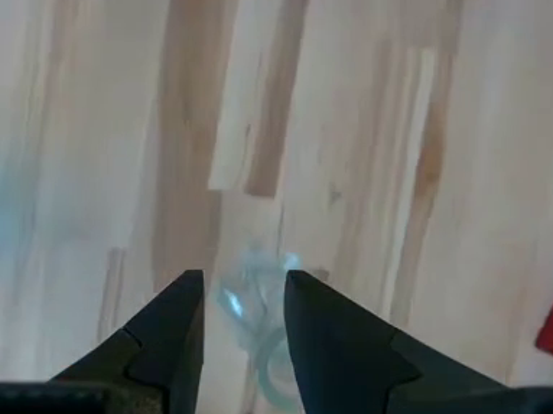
Pixel (18,319) sits twenty-nine centimetres from the camera.
Pixel (127,261) sits twenty-nine centimetres from the camera.
Pixel (448,202) sits thirty-two centimetres from the camera.
Pixel (498,120) sits thirty-three centimetres from the camera.
